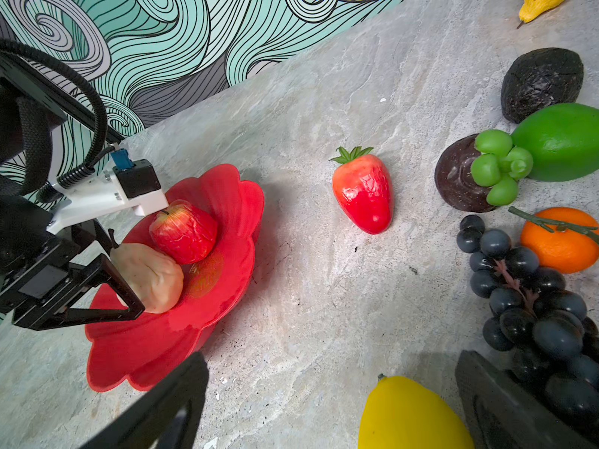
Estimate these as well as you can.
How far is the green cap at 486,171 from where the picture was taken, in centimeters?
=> I'd say 15.8 centimeters.
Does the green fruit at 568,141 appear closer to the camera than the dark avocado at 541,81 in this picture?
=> yes
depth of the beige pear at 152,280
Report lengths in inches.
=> Depth: 12.1 inches.
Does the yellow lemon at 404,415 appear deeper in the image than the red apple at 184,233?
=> no
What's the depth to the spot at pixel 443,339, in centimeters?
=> Looks like 17.6 centimeters.
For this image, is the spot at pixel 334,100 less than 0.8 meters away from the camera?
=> yes
